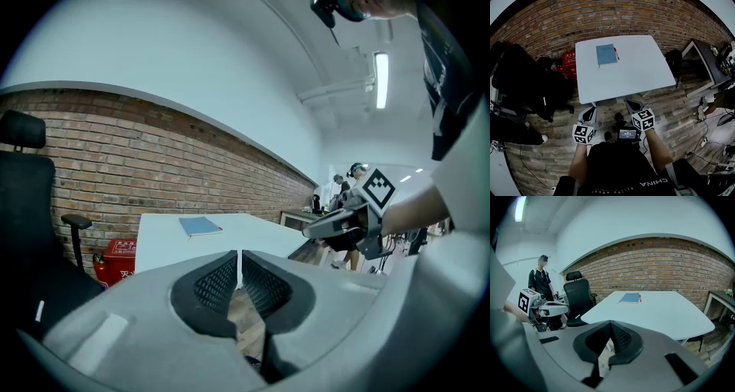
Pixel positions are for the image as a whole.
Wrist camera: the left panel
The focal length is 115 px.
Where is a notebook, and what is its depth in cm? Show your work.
Position in the image: (201, 227)
Endpoints: (182, 227), (216, 225)
Span in the image = √((216 - 182)² + (227 - 225)²) = 34 px
Physical span ≈ 16.1 cm
Depth = focal length × physical span / span in the image = 115 × 16.1 / 34 = 54.5 cm
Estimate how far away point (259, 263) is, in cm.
8.1
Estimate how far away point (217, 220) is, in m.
0.71
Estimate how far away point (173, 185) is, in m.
0.74
